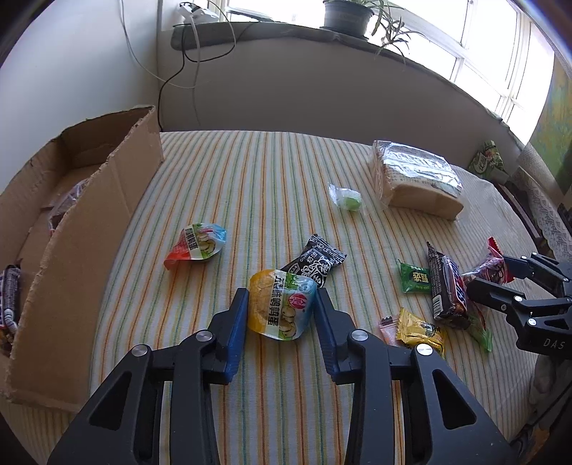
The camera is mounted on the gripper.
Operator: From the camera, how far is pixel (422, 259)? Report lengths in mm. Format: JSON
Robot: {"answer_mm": 162}
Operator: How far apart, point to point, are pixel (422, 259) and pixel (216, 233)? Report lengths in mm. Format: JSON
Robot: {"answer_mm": 166}
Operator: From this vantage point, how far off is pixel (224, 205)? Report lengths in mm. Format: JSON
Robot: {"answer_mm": 172}
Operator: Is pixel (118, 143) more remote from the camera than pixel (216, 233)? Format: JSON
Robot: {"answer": true}
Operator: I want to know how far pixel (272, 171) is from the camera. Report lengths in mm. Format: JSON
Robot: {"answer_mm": 209}
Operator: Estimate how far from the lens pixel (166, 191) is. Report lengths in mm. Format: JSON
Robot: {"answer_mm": 175}
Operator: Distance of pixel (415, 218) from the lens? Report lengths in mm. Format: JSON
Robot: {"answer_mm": 195}
